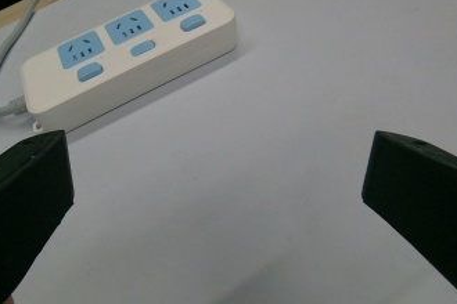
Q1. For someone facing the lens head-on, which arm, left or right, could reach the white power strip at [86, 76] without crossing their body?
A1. right

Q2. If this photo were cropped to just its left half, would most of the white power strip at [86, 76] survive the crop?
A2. yes

